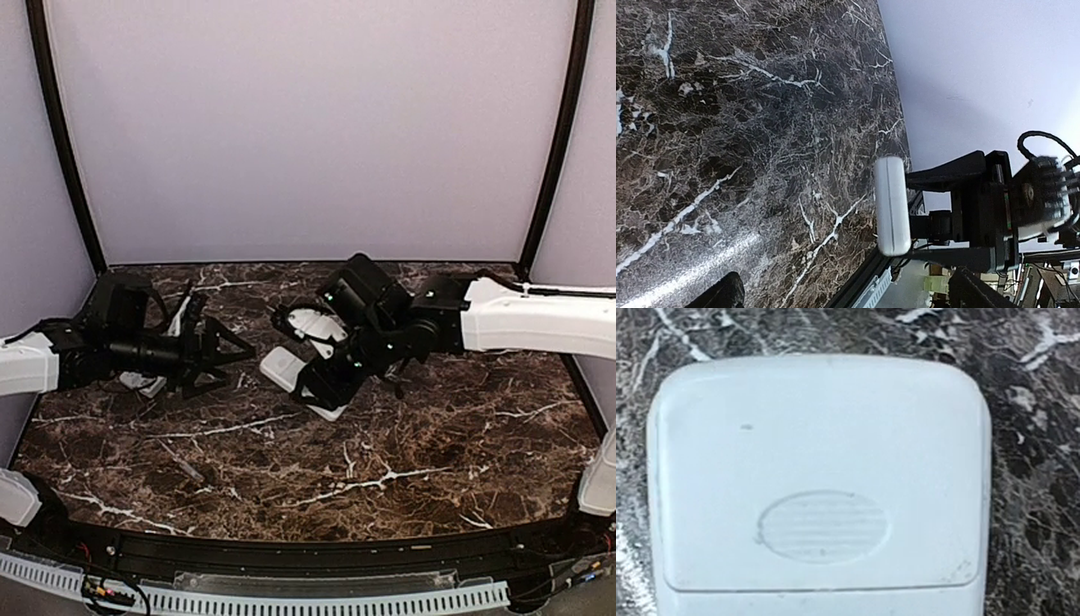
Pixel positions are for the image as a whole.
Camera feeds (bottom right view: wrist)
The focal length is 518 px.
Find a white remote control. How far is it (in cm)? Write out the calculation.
Pixel: (817, 565)
Edges: (655, 595), (983, 595)
Span in the image = 983 − 655 = 328 px
Real span ≈ 5.1 cm
Distance = focal length × real span / span in the image = 518 × 5.1 / 328 = 8.1 cm
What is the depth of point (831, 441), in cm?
7.4
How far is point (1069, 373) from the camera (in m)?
0.257
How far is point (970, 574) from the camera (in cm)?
7.7
